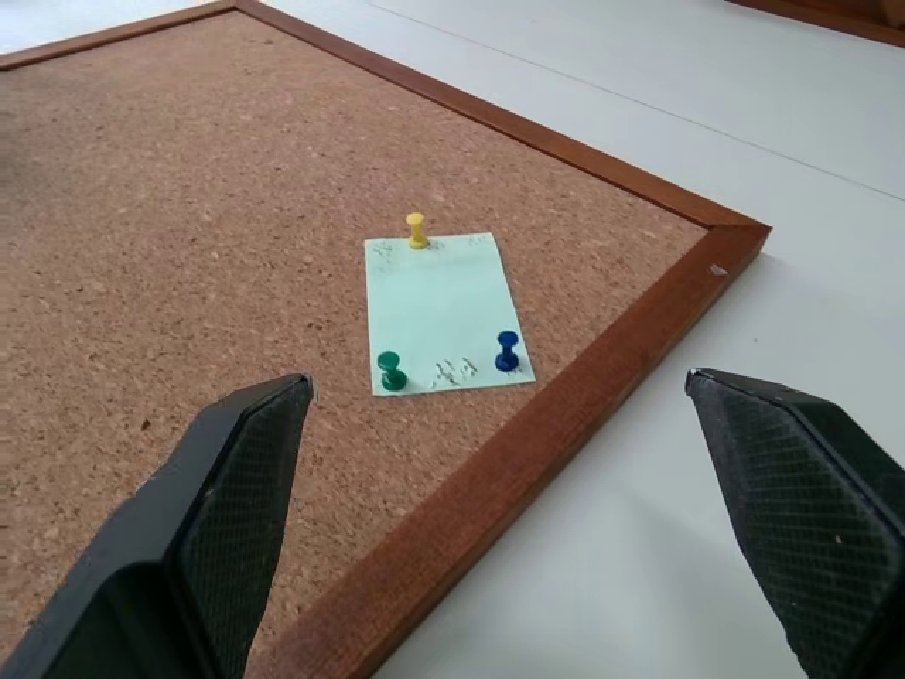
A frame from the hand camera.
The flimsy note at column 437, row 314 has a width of 5 cm.
